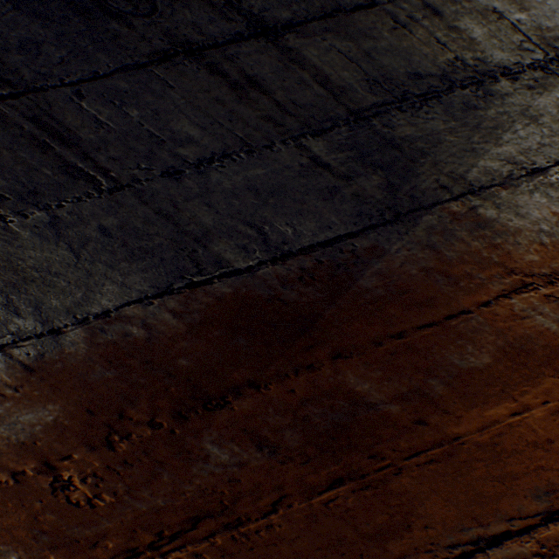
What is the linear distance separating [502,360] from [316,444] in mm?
497

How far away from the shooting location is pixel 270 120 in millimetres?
695

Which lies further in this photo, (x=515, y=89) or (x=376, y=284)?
(x=515, y=89)

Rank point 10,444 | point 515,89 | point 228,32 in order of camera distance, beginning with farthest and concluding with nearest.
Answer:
point 515,89, point 228,32, point 10,444

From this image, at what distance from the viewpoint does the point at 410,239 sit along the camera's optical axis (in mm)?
694

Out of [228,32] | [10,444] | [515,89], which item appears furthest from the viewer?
[515,89]

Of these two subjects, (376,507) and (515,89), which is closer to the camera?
(376,507)

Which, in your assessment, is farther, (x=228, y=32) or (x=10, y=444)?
(x=228, y=32)

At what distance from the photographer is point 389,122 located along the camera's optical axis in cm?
71

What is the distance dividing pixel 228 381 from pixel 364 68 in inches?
33.4

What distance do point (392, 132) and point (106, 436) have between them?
989 mm

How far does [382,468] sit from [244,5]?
115 cm

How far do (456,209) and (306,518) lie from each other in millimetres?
817

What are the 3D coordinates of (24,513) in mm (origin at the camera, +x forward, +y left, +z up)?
(594, 543, -496)

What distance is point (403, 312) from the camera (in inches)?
26.7

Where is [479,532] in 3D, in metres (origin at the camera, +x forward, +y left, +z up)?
(0.65, -0.46, -0.59)

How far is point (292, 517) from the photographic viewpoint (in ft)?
2.06

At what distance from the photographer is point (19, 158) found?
2.12 ft

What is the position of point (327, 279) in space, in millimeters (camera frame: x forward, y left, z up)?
(673, -115, 1)

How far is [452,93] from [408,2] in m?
0.26

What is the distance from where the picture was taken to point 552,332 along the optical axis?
27.5 inches

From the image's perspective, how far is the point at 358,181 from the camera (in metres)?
0.70

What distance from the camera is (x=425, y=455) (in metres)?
0.66
